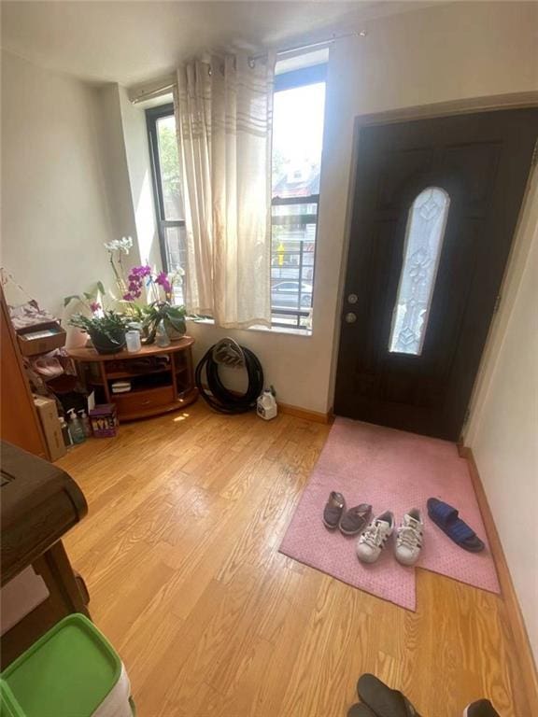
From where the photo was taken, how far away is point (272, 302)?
2.35 m

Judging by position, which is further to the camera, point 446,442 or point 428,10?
point 446,442

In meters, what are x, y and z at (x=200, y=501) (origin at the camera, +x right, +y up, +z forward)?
(-0.38, -0.79, 1.62)

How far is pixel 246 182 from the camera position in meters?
1.98

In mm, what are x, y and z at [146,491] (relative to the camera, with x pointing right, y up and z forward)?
(-705, -764, 1680)

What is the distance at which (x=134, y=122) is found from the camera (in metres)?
2.40

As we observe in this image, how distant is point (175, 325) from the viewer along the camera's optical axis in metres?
2.40

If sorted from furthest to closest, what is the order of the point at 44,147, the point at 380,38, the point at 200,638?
the point at 44,147 → the point at 380,38 → the point at 200,638

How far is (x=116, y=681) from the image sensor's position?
55 centimetres

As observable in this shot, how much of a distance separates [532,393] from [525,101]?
144 centimetres

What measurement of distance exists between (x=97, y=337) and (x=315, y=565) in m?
1.95

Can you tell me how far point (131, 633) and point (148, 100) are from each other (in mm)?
3299

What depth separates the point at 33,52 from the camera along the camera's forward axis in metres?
1.86

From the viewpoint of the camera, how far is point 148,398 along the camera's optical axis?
237cm

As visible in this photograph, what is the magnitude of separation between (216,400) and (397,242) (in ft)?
6.09

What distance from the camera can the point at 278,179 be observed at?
6.84ft

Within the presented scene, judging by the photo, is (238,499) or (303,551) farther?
(238,499)

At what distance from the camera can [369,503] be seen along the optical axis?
5.33 ft

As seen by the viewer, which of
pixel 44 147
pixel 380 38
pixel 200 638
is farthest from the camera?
pixel 44 147

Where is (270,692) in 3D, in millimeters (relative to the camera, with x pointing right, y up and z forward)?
(4, -1068, 937)

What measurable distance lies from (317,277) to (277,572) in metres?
1.72

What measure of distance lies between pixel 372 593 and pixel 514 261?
6.09 ft

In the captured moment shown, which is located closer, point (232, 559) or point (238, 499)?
point (232, 559)
